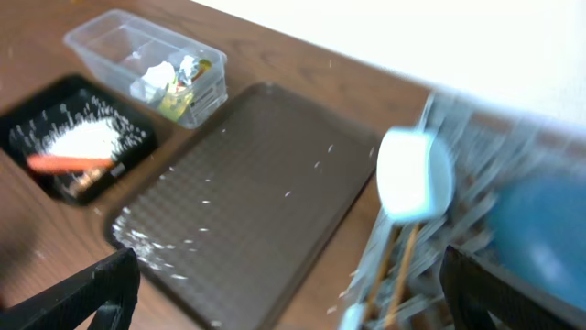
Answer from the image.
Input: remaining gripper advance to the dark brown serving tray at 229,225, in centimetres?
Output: 29.6 cm.
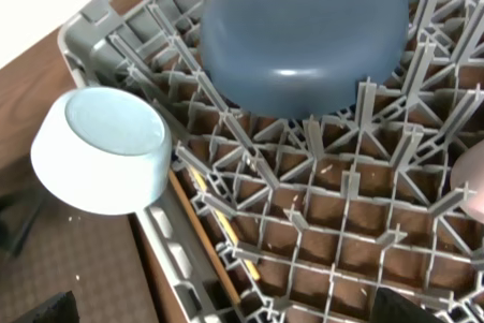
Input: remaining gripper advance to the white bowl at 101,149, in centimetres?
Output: 17.4 cm.
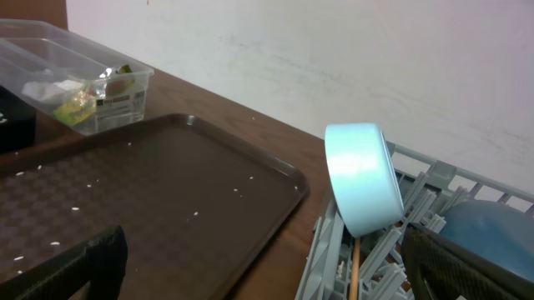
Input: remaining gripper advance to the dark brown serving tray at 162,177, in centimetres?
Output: 25.1 cm.
